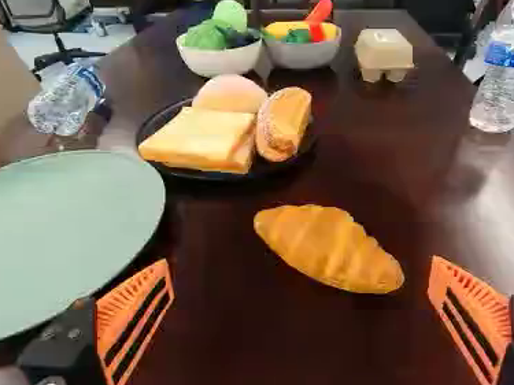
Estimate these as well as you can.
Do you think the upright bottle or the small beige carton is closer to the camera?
the upright bottle
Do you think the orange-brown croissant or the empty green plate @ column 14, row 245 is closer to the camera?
the orange-brown croissant
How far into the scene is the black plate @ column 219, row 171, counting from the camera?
15.1 inches
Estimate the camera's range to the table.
15.6 inches
